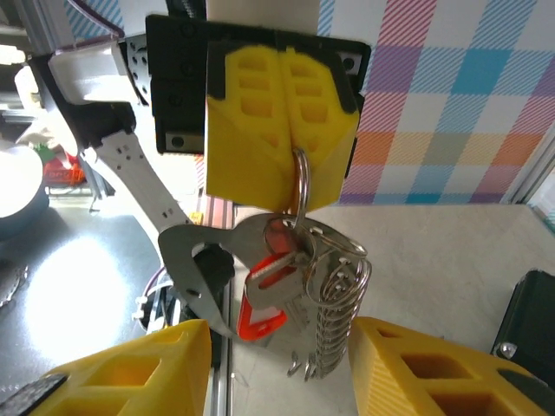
Operator: Can you tell how far the spot at (156, 280) is from the camera?
Robot: 61.4 centimetres
Operator: In this picture, how far from the camera is the spot at (145, 323)?
Robot: 55.5 centimetres
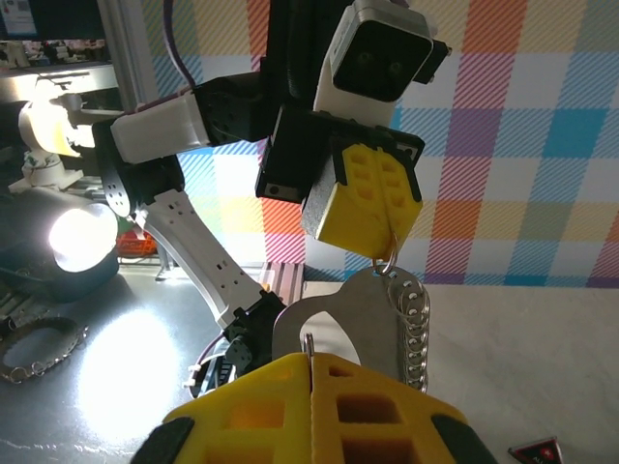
Operator: Can you tell how far the spot at (210, 417) is from the camera?
Robot: 6.4 centimetres
Operator: In this picture, how far from the camera is the spot at (547, 272)?
Robot: 81.5 centimetres
